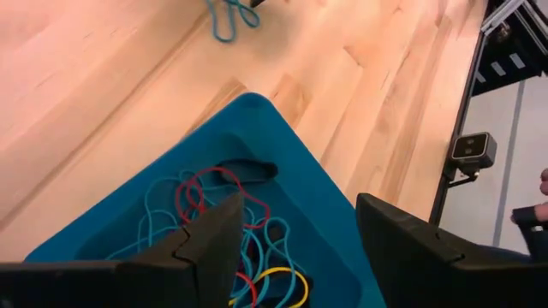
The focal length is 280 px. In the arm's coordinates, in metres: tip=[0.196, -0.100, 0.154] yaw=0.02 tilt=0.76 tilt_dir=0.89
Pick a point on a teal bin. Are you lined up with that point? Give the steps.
Teal bin: pixel (248, 133)
Where the gripper would land if lowered vertically: (194, 210)
Error right in the picture ≈ 0.041 m
Error up in the picture ≈ 0.072 m
Picture right, in the arm's axes = (cos(yaw), sin(yaw)) = (cos(0.02), sin(0.02)) = (1.000, 0.020)
Picture up, in the arm's axes = (-sin(yaw), cos(yaw)) = (-0.020, 1.000)
Move = error right × picture right + error up × picture up = 0.041 × (1.000, 0.020) + 0.072 × (-0.020, 1.000) = (0.040, 0.073) m
Goal = tip + move = (0.196, -0.100) + (0.040, 0.073) = (0.236, -0.027) m
Distance to move = √(0.040² + 0.073²) = 0.083 m
Lined up (within 0.02 m)? 0.083 ≥ 0.02, so no
